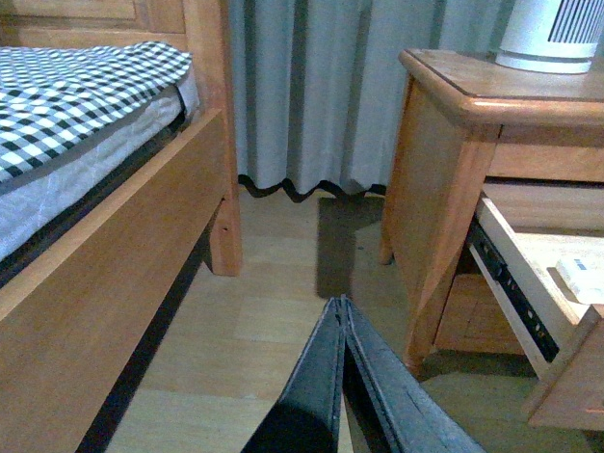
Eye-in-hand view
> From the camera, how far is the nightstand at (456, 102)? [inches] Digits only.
16.9
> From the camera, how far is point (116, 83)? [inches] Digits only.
17.0
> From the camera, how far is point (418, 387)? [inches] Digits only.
2.7
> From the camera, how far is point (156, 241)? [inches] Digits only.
17.7
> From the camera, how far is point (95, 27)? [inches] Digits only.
24.8
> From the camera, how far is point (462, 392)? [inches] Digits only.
24.9
